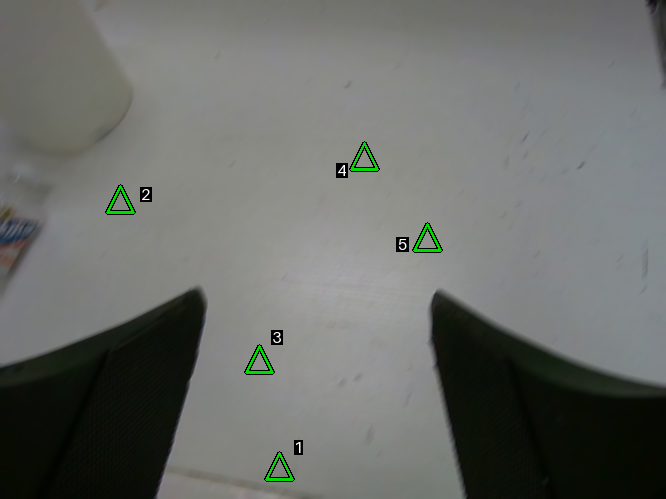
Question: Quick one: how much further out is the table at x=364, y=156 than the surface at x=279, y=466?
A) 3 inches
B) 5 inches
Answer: B

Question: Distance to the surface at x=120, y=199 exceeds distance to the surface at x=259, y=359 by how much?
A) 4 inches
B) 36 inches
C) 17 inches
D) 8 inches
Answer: A

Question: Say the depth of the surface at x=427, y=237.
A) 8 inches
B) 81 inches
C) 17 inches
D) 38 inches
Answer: C

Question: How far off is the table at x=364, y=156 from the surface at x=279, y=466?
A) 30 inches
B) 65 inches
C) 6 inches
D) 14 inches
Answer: D

